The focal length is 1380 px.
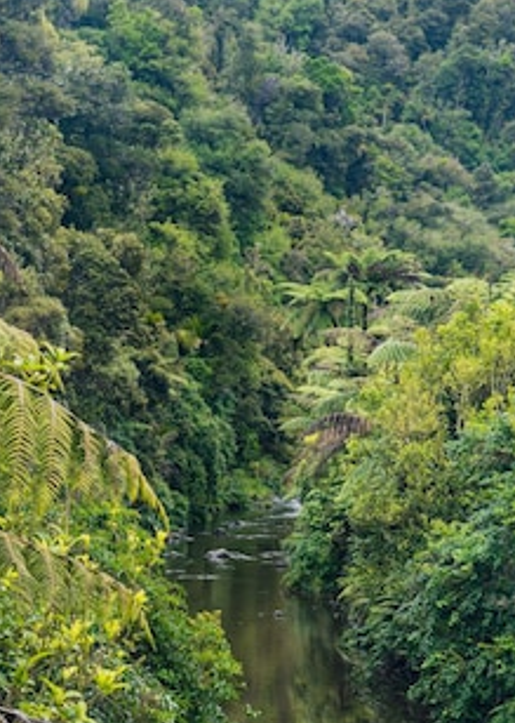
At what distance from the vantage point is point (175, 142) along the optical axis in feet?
162

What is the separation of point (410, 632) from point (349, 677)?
323 cm

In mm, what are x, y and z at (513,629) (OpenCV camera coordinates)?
(2876, 3001, 15317)

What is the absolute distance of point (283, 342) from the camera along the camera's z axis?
4544 centimetres

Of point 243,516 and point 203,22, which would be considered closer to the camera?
point 243,516

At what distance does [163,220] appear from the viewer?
45.0 meters

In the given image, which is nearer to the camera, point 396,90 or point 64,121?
point 64,121

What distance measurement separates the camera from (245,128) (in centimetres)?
5603

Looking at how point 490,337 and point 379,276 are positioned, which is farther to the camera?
point 379,276

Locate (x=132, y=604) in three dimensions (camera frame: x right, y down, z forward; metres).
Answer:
(-0.48, 0.94, 5.29)

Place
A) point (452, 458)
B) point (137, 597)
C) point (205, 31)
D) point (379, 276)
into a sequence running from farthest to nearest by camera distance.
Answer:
point (205, 31), point (379, 276), point (452, 458), point (137, 597)

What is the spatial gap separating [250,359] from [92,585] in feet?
122

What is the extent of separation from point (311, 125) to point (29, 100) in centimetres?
2861

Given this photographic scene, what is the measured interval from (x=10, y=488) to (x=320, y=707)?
50.8 ft

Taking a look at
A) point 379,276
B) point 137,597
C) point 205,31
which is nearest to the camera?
point 137,597

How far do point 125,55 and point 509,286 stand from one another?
4025cm

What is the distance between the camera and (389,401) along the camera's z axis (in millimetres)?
23364

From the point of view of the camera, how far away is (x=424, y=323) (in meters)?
30.1

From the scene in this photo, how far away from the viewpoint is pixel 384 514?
21833mm

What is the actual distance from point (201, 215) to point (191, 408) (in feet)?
32.9

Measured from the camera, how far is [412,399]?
22664mm

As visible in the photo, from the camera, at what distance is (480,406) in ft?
72.9

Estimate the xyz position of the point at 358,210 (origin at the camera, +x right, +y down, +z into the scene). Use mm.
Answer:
(4489, -6644, 62222)
